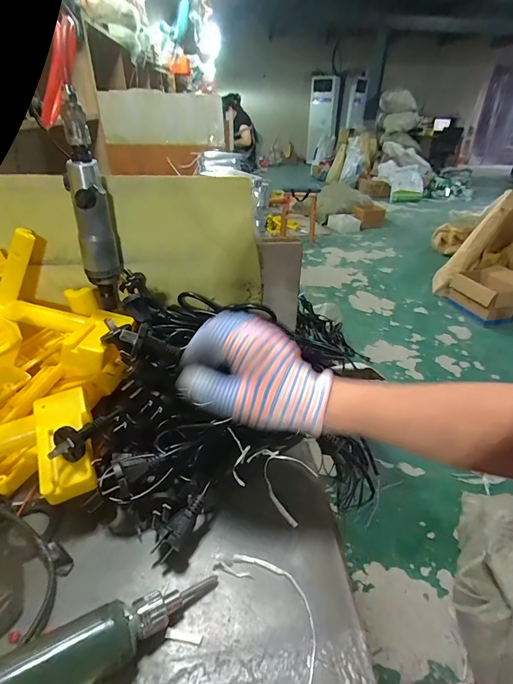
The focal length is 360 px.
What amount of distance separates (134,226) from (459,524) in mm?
1296

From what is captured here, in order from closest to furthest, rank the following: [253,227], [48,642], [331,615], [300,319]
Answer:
[48,642], [331,615], [253,227], [300,319]

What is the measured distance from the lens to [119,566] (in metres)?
0.315

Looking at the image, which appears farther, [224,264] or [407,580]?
[407,580]

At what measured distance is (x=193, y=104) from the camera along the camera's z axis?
140.1cm

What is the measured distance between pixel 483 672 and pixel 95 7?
3095 millimetres

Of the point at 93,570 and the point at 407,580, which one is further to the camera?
the point at 407,580

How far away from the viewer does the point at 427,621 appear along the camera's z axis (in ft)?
3.120

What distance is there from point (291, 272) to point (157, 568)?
0.388 meters

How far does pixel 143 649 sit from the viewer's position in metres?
0.262

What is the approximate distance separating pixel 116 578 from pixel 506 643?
934 mm

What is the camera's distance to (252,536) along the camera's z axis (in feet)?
1.107

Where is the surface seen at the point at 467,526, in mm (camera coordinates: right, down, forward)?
(673, 588, 1160)

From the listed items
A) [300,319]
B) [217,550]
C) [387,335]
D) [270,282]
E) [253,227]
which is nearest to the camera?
[217,550]

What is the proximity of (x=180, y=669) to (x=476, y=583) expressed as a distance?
941mm

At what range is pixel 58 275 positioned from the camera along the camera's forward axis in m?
0.485

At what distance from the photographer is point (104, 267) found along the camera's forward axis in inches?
17.53

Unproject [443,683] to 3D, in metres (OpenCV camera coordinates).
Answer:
(0.440, 0.802, 0.854)

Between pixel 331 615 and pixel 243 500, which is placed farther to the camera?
pixel 243 500

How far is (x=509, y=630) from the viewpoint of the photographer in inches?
31.72

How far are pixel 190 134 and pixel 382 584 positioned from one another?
5.646 feet

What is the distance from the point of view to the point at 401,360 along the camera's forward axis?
193.6 cm

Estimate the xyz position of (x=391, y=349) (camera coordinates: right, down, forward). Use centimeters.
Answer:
(75.2, 4.4, 202.5)
